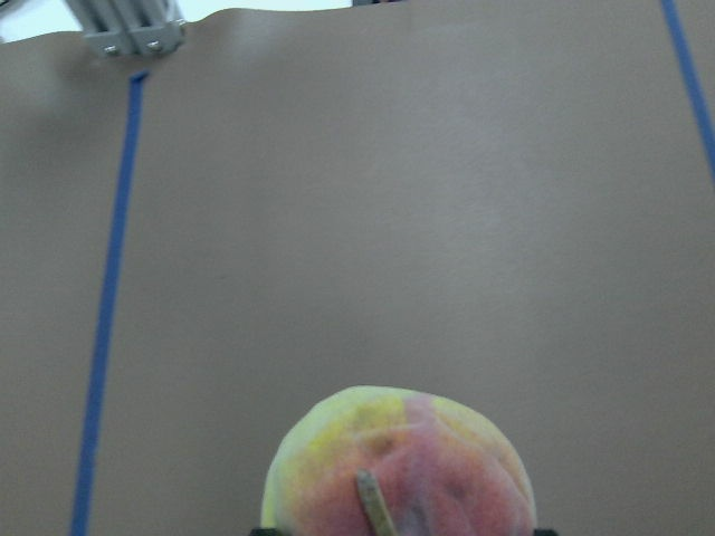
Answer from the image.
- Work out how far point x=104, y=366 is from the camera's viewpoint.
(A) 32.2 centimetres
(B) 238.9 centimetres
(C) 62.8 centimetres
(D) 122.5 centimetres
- (A) 32.2 centimetres
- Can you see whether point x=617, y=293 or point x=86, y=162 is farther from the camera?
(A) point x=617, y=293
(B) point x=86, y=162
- (B) point x=86, y=162
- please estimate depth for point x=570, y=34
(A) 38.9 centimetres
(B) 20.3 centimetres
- (A) 38.9 centimetres
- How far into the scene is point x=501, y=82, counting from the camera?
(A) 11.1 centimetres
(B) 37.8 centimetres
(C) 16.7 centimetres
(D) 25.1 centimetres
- (B) 37.8 centimetres
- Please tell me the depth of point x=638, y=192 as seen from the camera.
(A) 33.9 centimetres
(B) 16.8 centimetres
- (A) 33.9 centimetres
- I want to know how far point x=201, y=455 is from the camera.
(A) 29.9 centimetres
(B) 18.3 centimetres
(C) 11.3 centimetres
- (A) 29.9 centimetres
